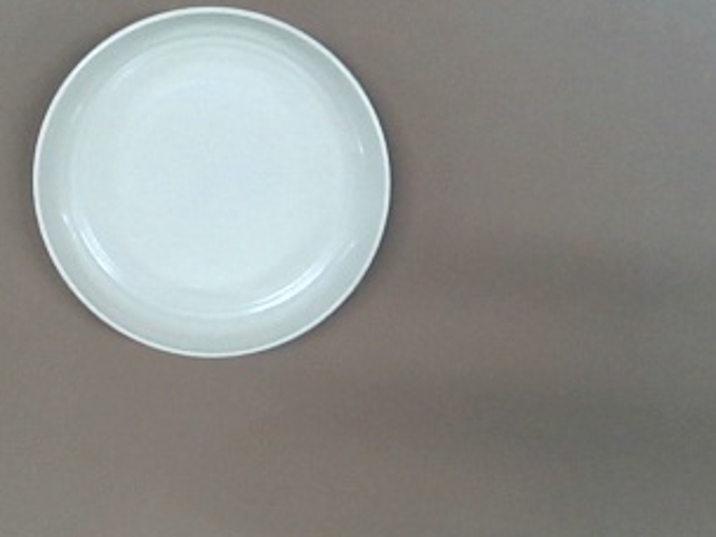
How far from the point at 199,102 is the point at 604,519? Roughly is fine. -> The real-world distance between the point at 604,519 and the point at 199,102 is approximately 37 centimetres.
Measure the straight-line distance from the point at 236,434 to the point at 674,114. Roughly is fine. -> Straight-line distance, the point at 236,434 to the point at 674,114: 32 centimetres.
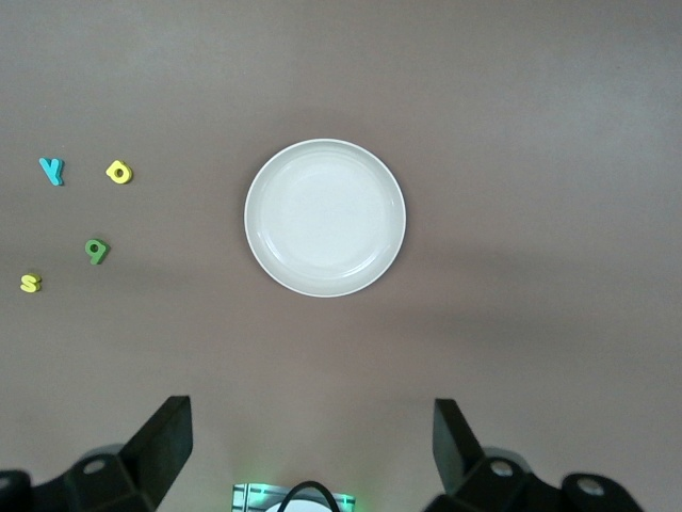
How far from the point at 650,216 is the point at 330,341? Roughly is fine. -> The real-world distance between the point at 330,341 and the point at 650,216 is approximately 45 centimetres.
Measure the straight-line distance from the point at 410,70 to the point at 390,472. Roughly is fine. -> Straight-line distance, the point at 410,70 to the point at 390,472: 58 centimetres.
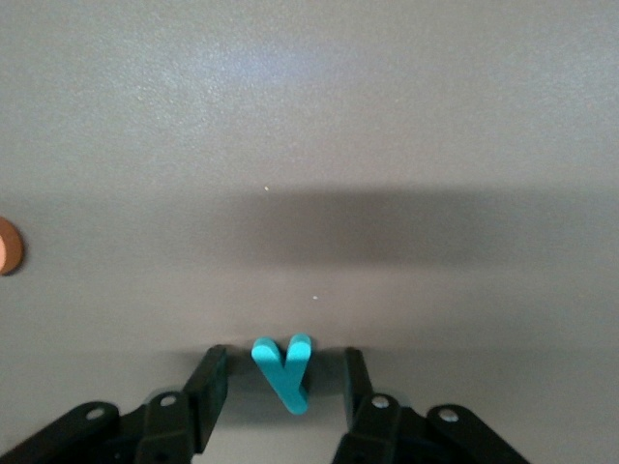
How far from the point at 432,387 is the point at 72,311? Roughly is fine. -> The real-world distance between the point at 72,311 and the point at 432,387 is approximately 15 centimetres.
Measure the straight-line distance from the point at 408,415 to the point at 171,143. Roughly is fine. -> Straight-line distance, the point at 408,415 to the point at 171,143: 12 centimetres.
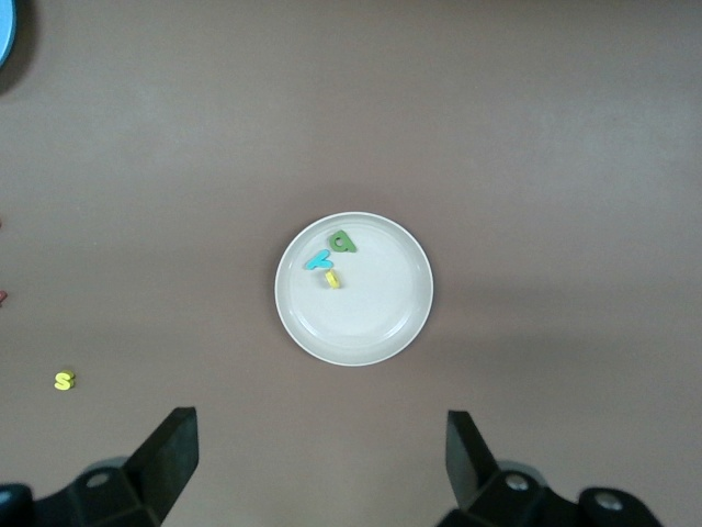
How far from the point at 187,389 is the point at 524,188? Roughly is fine. -> The real-world distance between the point at 524,188 and the point at 187,389 is approximately 52 centimetres.
Measure the straight-line distance from the point at 265,223 to the point at 586,460. Roughly is fine. -> Straight-line distance, the point at 265,223 to the point at 586,460: 56 centimetres.
